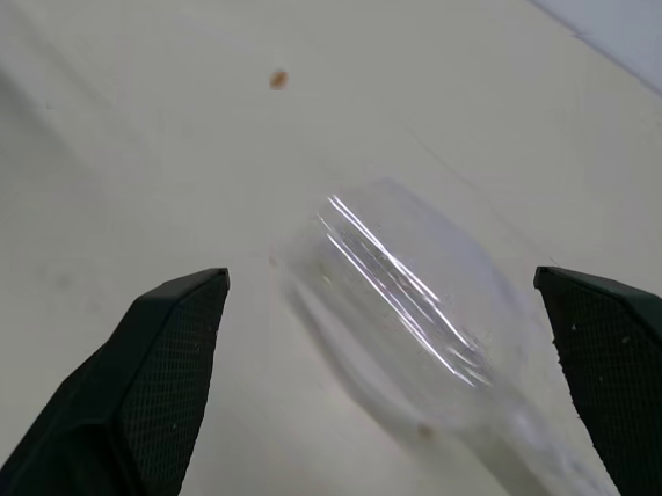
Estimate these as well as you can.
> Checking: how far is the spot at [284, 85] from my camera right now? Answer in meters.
0.314m
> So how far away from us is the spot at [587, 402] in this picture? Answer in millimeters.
84mm
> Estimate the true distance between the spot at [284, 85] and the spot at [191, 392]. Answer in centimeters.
27.1cm
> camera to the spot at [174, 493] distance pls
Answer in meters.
0.073m
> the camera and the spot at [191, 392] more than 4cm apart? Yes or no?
yes
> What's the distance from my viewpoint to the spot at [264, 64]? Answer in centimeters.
32.2cm
